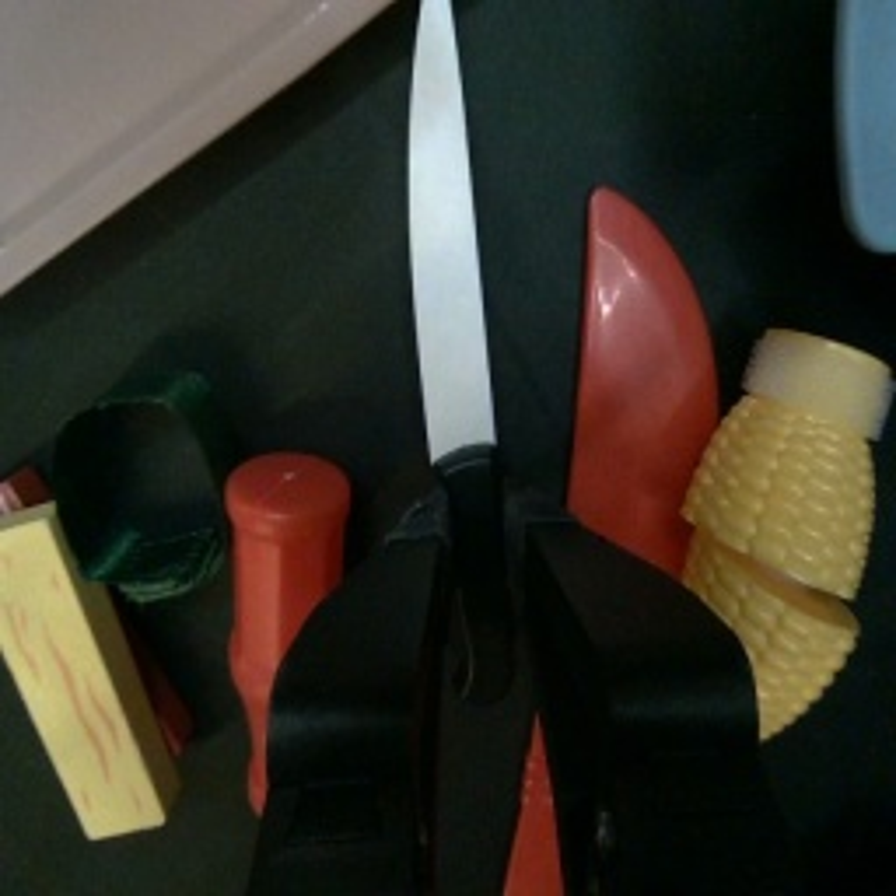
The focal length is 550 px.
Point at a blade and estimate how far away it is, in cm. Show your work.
Pixel: (453, 344)
Edges: (410, 231), (473, 225)
Span in the image = sqrt((473 - 410)^2 + (231 - 225)^2) = 63 px
True span ≈ 1.4 cm
Depth = focal length * true span / span in the image = 550 * 1.4 / 63 = 12.2 cm
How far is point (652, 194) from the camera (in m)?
0.126
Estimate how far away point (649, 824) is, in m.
0.067
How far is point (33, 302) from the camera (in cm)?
13.4
